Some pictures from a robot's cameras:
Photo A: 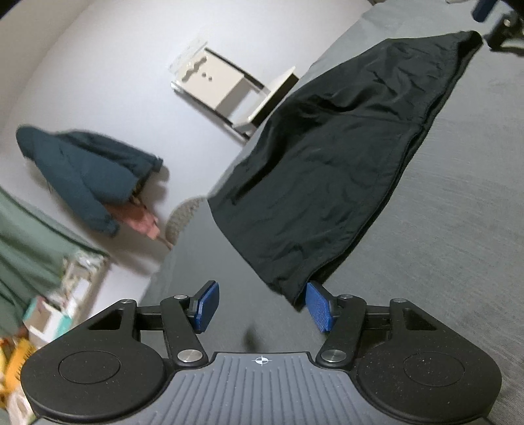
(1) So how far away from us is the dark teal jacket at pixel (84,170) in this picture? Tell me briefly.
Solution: Maybe 97.2 cm.
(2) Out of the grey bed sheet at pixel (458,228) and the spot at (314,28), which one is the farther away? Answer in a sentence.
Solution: That's the spot at (314,28).
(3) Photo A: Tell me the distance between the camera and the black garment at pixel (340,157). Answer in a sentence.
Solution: I'd say 22.7 cm.
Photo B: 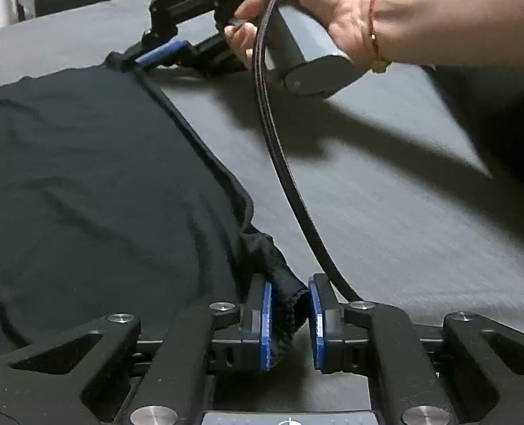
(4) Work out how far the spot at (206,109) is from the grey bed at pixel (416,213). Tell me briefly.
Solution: About 18.1 cm, straight-line.
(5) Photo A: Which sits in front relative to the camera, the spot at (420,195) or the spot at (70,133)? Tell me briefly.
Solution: The spot at (420,195).
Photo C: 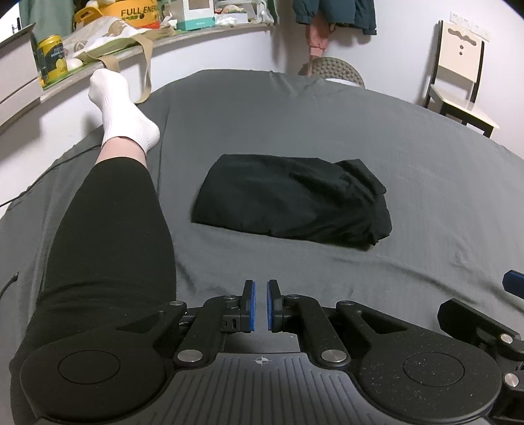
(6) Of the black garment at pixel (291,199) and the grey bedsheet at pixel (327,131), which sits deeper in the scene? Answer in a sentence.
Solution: The grey bedsheet is the more distant one.
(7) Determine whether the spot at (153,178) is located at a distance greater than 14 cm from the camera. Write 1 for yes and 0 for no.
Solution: 1
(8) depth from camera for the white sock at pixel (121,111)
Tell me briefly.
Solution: Depth: 32.1 cm.
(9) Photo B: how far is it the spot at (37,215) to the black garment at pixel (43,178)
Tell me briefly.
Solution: 3.8 cm
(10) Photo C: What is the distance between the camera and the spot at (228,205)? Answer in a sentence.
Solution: Its depth is about 26.3 cm.
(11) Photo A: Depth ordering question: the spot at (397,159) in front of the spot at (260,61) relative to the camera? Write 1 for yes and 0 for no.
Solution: 1
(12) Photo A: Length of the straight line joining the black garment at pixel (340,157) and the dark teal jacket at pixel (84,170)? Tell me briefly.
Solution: ~124.0 cm
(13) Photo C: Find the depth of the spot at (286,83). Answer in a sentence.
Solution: It's roughly 56.7 cm from the lens.
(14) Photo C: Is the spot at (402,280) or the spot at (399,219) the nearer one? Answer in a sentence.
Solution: The spot at (402,280) is closer to the camera.
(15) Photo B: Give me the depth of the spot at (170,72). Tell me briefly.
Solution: 41.0 cm or so.
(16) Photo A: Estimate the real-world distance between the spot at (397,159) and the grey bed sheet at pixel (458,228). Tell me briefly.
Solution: Roughly 8.1 cm in a straight line.
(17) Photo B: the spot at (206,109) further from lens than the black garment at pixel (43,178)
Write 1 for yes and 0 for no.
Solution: 1
